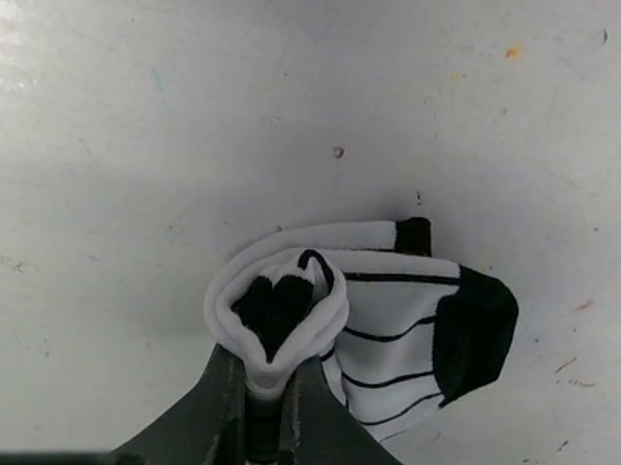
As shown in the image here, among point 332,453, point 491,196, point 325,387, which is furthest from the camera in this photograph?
point 491,196

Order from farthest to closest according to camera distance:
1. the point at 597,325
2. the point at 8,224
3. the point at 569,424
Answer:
the point at 569,424 → the point at 597,325 → the point at 8,224

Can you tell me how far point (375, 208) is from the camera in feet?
0.487

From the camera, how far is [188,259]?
143 mm

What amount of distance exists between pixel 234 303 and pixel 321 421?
5.4 centimetres

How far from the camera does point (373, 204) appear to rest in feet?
0.483

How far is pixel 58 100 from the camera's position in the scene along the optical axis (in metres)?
0.116

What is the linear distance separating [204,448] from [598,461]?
0.759ft

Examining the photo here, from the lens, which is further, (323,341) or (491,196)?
(491,196)

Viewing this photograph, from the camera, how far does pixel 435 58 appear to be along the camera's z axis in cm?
13.1

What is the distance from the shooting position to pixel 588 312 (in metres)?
0.192

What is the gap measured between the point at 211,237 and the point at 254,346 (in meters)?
0.029

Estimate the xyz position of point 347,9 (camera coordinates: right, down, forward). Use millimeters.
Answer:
(7, -43, 120)

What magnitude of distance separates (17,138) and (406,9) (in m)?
0.081

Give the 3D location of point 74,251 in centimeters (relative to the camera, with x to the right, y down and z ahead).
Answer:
(-5.3, 0.4, 13.4)

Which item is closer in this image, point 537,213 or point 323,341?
point 323,341

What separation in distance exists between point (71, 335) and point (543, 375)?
15.4 cm

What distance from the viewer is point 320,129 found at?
133 mm

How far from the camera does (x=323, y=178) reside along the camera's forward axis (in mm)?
140

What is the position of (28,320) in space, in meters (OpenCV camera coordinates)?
(-0.068, 0.021, 0.141)

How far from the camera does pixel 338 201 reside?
14.4cm

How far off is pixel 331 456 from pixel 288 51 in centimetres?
8.0

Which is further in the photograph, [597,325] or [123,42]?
[597,325]
